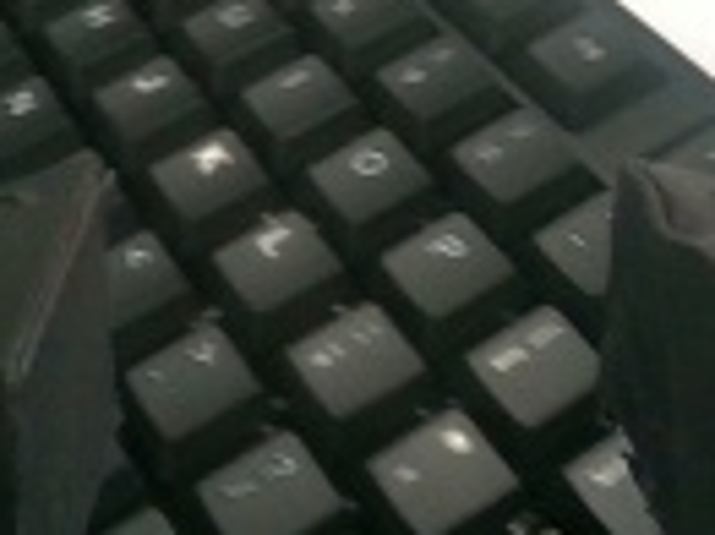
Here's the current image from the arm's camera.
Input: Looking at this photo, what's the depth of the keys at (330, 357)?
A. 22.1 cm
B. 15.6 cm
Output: B.
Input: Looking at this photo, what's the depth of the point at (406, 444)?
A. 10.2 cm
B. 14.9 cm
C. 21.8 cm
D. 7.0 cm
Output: B.
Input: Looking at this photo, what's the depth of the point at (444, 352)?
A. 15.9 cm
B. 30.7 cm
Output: A.
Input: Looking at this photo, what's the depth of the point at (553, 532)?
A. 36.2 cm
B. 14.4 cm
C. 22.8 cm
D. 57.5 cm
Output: B.
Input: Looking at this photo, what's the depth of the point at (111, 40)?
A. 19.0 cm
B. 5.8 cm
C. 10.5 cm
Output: A.
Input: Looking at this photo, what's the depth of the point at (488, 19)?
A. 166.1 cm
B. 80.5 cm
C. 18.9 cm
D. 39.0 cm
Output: C.
